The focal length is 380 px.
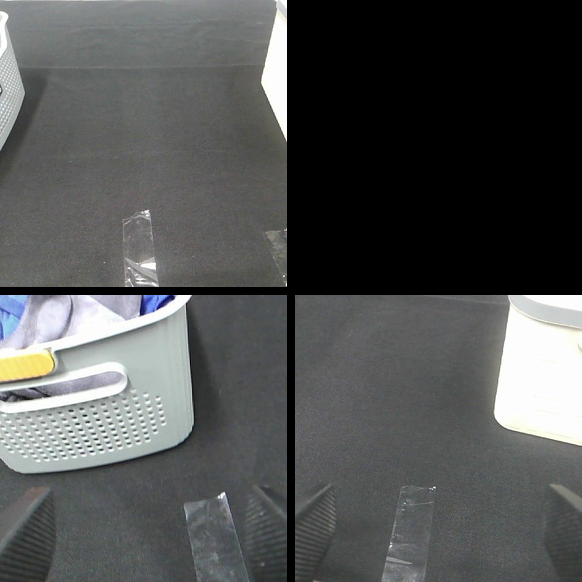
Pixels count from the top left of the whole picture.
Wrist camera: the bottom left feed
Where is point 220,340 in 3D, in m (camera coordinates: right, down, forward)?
(0.111, -0.140, 0.539)

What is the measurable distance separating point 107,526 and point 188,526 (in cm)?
8.4

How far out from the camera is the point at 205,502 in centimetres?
39.8

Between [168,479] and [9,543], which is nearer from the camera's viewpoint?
[9,543]

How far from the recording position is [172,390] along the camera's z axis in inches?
14.54

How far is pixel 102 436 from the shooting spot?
39.8 cm

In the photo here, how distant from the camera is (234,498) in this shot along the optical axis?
0.40 metres

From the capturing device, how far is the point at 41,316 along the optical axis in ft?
1.56

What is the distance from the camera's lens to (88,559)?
38.6 cm

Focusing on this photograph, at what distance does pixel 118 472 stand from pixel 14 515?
1.123 feet

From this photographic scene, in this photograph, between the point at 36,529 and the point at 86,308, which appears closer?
the point at 36,529

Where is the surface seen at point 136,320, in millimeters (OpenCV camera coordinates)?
(-6, -91, 288)

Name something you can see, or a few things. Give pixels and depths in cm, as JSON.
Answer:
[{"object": "towel", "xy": [85, 304], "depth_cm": 48.4}]

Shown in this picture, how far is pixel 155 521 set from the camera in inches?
15.60

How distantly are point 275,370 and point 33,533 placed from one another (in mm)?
446

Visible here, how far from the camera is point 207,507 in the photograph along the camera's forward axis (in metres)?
0.40

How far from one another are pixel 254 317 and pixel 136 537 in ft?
1.20

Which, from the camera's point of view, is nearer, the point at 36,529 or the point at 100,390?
the point at 36,529
